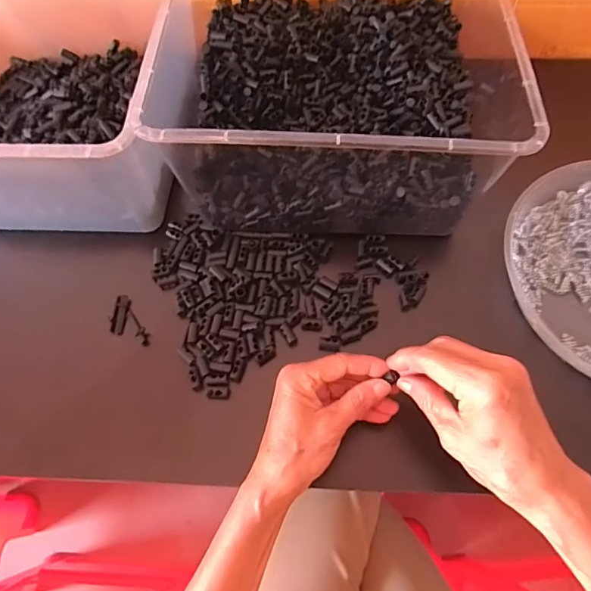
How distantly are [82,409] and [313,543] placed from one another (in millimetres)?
249

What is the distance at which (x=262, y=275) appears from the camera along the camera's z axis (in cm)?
42.4

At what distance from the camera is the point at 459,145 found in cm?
30.3

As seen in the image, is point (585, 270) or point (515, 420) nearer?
point (515, 420)

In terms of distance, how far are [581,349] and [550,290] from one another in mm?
58

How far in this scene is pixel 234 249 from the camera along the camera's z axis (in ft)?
1.434

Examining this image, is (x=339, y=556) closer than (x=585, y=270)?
No

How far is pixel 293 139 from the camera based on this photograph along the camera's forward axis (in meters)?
0.308

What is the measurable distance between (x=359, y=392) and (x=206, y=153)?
0.269m

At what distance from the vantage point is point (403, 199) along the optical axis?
0.383 metres

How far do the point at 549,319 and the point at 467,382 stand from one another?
17.8 cm

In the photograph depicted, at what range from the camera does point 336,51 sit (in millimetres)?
451

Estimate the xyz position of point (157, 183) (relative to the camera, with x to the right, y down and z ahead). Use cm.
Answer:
(-13.0, -10.7, 42.8)

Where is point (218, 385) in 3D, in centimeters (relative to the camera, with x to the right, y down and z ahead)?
(-6.4, 7.4, 38.4)

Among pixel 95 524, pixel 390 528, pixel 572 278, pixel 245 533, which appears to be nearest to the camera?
pixel 245 533

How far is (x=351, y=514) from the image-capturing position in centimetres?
45.6

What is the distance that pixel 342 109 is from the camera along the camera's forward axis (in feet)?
1.433

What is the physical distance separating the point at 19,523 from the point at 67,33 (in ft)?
3.288

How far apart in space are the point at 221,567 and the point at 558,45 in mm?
647

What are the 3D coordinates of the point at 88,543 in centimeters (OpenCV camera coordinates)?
(-45.1, 54.1, 103.9)

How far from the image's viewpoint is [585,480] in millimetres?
268

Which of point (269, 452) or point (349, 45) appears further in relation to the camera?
point (349, 45)

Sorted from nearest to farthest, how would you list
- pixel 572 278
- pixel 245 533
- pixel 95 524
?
pixel 245 533 < pixel 572 278 < pixel 95 524
